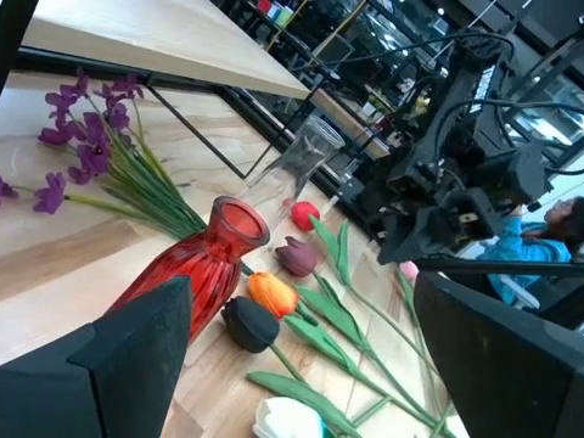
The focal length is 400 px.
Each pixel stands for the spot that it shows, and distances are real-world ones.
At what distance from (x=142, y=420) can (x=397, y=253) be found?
44.5 centimetres

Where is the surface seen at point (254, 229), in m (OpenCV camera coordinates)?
(-0.021, 0.006, 0.221)

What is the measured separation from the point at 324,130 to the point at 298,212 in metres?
0.172

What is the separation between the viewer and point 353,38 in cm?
448.9

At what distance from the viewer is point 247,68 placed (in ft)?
1.104

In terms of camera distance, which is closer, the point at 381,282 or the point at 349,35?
the point at 381,282

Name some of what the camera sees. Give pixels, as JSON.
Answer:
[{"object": "red vase", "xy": [197, 268]}, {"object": "person", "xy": [561, 231]}]

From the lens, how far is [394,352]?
18.41 inches

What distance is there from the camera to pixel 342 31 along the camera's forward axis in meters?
4.457

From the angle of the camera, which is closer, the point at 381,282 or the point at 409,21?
the point at 381,282

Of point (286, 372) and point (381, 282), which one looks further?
point (381, 282)

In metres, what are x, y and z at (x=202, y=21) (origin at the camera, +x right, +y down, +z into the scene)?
(-0.084, -0.185, 0.365)

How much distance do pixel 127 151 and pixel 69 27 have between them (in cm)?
18.7

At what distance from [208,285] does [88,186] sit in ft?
0.562

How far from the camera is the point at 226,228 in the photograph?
0.682ft

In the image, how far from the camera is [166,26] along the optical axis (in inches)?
9.96

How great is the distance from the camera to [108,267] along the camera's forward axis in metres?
0.269

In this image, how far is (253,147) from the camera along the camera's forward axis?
2.223 ft
